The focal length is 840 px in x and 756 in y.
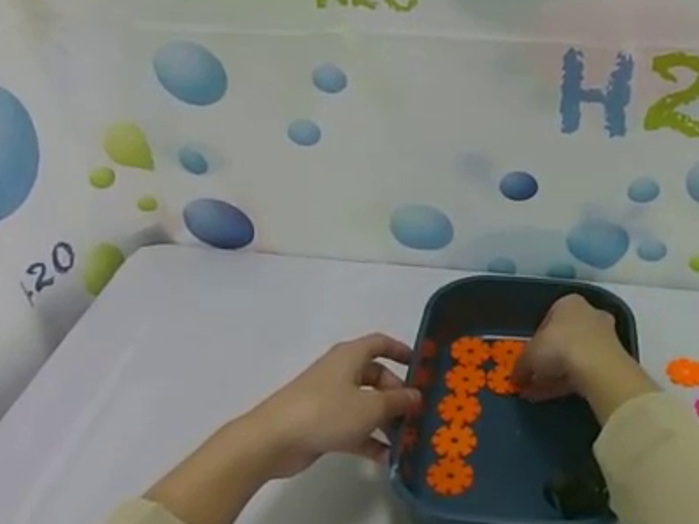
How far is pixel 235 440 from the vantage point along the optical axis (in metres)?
0.465

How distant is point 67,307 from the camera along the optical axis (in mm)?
812

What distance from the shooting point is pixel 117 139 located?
777 mm

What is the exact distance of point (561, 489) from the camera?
0.517 metres

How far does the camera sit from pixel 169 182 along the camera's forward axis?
79.7 cm

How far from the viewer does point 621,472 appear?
44.9 centimetres

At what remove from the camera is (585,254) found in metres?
0.745

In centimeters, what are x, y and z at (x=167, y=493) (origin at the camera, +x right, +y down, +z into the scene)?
(-8.7, 12.7, 44.4)

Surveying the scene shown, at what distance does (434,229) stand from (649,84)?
0.246 metres

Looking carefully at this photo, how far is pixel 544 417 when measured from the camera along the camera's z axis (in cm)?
64.8

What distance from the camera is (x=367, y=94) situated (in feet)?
2.223

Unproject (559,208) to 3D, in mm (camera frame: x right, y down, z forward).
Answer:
(184, -52, 718)

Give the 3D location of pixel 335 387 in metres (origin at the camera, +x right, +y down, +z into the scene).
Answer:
(-0.007, 0.083, 0.517)
